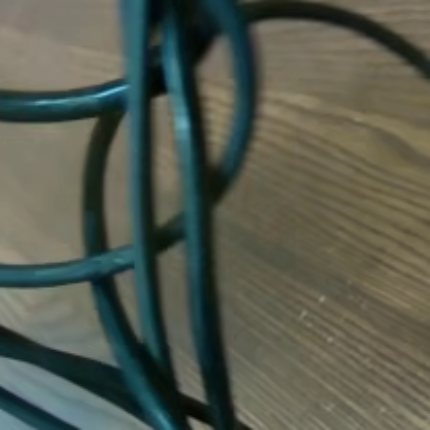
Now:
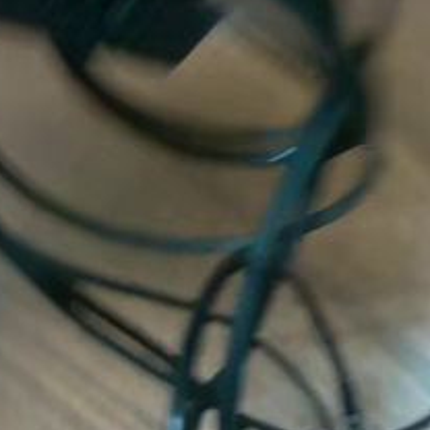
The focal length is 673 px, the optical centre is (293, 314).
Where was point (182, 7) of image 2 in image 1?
moved
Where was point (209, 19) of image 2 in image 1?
moved
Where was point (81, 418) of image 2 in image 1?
out of view
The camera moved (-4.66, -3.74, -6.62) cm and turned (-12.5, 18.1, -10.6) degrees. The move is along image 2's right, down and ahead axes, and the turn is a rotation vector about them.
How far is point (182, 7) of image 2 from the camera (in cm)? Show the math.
Match in image 1: it moved, so can't triangulate
Depth by eye ≈ 12.4 cm
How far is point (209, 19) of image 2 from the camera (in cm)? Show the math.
Match in image 1: it moved, so can't triangulate
Depth by eye ≈ 12.9 cm
